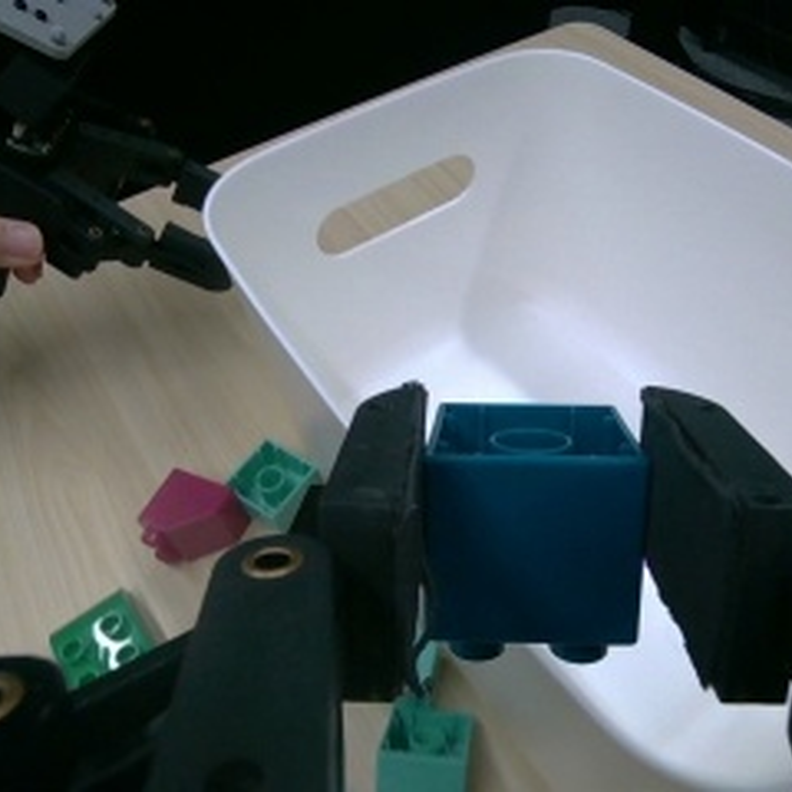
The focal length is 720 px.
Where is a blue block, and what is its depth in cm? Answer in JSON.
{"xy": [532, 466], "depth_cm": 9.1}
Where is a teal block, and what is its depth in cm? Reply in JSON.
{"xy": [103, 638], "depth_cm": 28.8}
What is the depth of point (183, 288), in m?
0.439
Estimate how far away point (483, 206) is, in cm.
35.4
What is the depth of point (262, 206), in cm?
27.6
